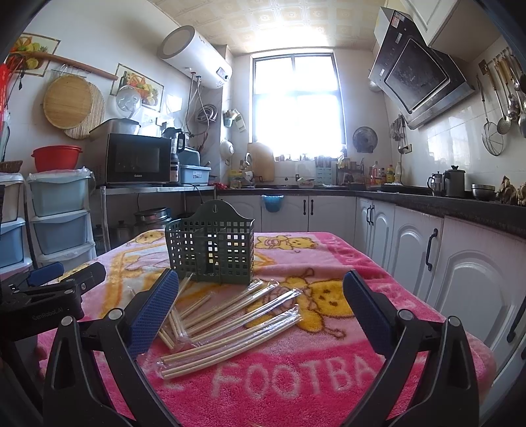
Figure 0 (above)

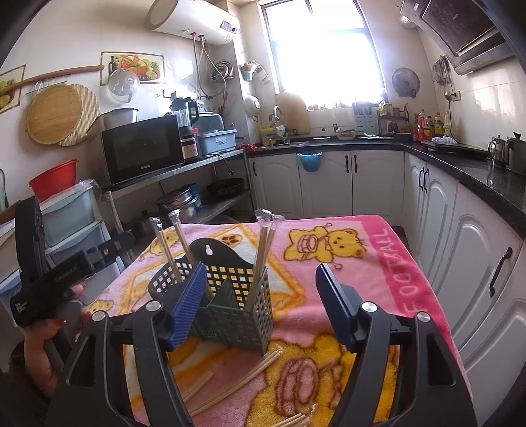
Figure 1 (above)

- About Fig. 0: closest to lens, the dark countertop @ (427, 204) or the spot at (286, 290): The spot at (286, 290)
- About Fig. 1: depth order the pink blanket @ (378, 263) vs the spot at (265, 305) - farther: The pink blanket @ (378, 263)
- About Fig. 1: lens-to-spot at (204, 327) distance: 0.269 metres
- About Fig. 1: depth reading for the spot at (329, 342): 0.248 metres
